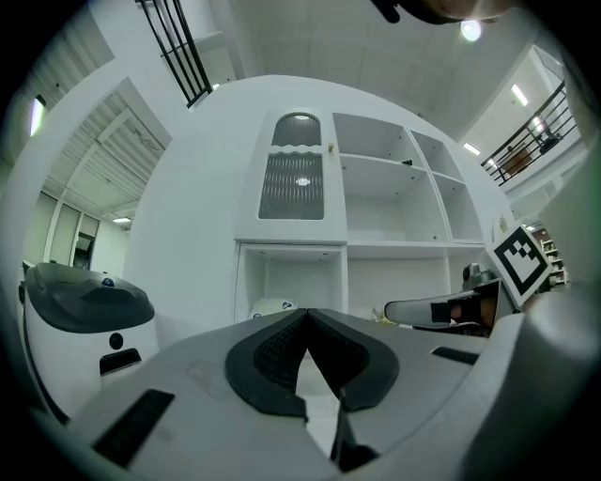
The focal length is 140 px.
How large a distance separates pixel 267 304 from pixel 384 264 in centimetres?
52.2

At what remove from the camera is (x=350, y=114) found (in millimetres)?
524

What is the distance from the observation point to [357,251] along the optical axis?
43.7 cm

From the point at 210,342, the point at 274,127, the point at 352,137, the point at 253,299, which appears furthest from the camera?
the point at 352,137

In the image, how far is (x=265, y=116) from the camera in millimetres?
496

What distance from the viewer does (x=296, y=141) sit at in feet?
1.47

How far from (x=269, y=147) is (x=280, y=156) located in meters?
0.06

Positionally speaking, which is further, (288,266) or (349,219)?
(349,219)

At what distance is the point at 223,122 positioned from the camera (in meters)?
0.88

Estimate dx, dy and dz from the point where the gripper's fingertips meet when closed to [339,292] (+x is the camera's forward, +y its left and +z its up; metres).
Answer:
(0.245, -0.088, -0.087)

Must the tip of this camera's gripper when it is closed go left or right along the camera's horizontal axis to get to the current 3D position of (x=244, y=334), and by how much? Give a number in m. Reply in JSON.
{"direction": "left", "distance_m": 0.038}

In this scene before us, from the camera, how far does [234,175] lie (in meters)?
0.71

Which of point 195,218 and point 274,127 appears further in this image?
point 195,218

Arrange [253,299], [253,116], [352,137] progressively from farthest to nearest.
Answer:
[253,116] → [352,137] → [253,299]

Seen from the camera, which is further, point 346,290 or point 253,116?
point 253,116

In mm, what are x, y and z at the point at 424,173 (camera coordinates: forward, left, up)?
(447, -504, 274)

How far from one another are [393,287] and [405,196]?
0.44 meters

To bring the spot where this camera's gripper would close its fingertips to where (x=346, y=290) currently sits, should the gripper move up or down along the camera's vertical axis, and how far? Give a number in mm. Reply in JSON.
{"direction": "down", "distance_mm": 71}

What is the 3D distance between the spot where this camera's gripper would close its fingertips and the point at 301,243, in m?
0.25

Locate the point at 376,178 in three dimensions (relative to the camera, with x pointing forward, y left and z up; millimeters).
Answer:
(530, -307, 259)

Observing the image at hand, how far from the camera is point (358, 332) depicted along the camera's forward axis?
0.200 ft

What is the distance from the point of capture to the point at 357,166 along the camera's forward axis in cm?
48.1

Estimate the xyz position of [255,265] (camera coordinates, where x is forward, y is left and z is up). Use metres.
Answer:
(0.436, 0.150, -0.083)

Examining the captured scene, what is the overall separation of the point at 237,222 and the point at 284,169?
0.22m

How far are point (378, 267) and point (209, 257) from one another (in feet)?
2.52

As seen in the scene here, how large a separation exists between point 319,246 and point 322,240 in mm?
19

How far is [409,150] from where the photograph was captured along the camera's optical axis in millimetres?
516
